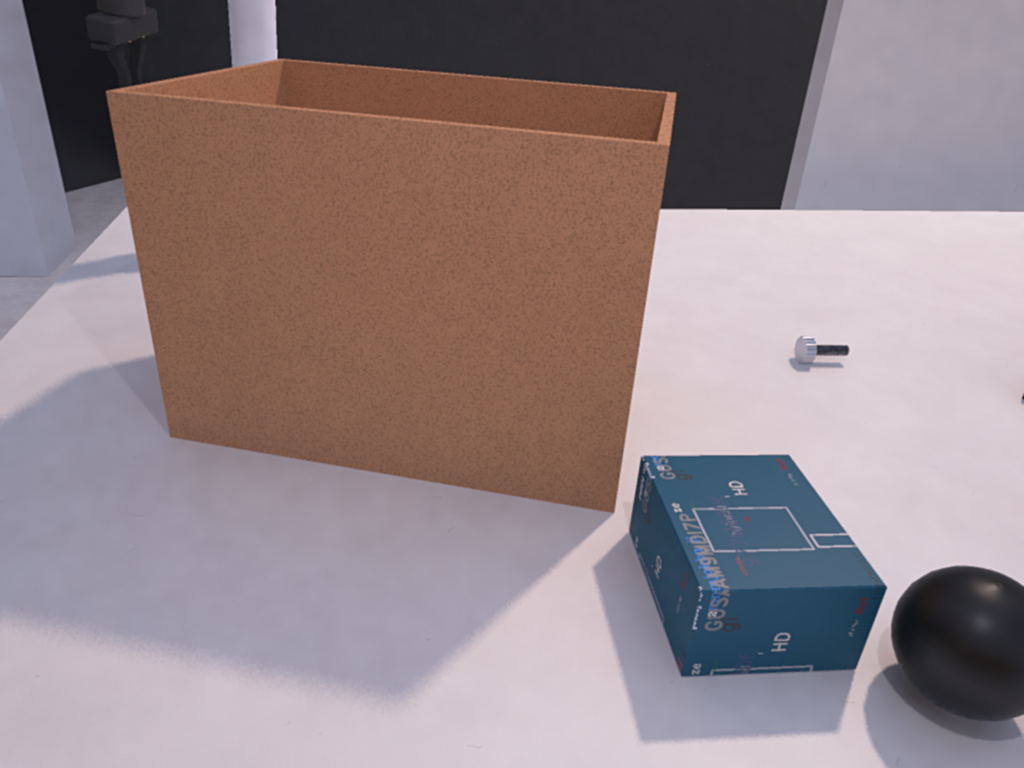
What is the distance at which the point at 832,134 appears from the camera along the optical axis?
1330mm

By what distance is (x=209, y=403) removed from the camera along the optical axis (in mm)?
494

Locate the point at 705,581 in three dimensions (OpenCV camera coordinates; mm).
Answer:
(86, 88, 341)

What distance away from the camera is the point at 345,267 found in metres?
0.429

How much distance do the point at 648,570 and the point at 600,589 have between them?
0.093ft

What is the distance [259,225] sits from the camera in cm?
42.8

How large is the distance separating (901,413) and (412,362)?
1.304 feet

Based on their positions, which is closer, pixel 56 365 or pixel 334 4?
pixel 56 365

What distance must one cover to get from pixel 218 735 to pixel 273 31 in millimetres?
660

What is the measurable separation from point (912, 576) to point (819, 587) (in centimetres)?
12.9

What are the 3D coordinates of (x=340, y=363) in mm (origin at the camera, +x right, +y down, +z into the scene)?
(-103, -12, 459)

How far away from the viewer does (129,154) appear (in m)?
0.424

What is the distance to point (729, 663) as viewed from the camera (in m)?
0.359

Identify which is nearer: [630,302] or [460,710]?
[460,710]

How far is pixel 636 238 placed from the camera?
0.388 m

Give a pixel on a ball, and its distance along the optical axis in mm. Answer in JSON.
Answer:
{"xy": [964, 641], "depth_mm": 320}

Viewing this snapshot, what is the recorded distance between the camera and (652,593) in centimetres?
40.6

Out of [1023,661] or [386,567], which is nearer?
[1023,661]
